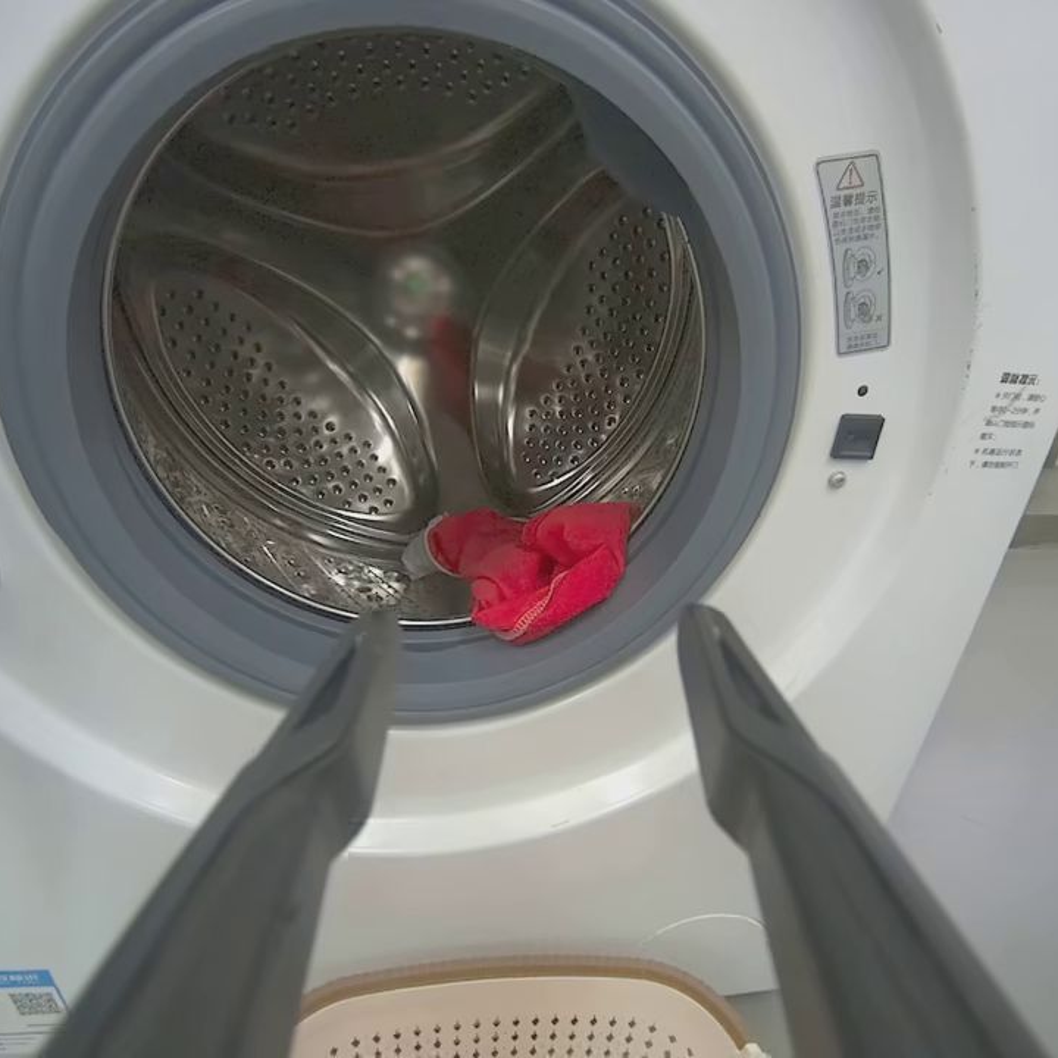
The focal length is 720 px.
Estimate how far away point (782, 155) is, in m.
0.270
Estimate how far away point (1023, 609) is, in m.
1.120
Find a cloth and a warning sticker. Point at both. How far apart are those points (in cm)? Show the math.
Cloth: at (545, 563), depth ≈ 41.9 cm
Warning sticker: at (847, 174), depth ≈ 27.6 cm
Gap across the image ≈ 19.8 cm
Depth gap = 41.9 − 27.6 = 14.3 cm
Total distance = √(gap across the image² + depth gap²) = √(19.8² + 14.3²) = 24.4 cm
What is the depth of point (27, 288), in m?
0.250
